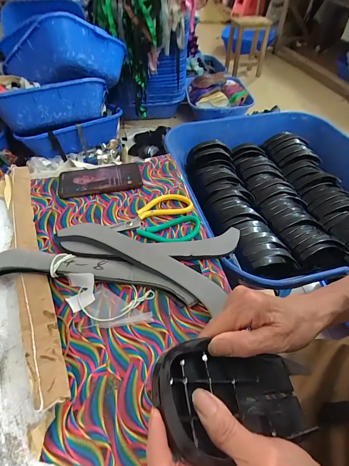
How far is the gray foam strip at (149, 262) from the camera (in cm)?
39.9
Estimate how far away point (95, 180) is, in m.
0.522
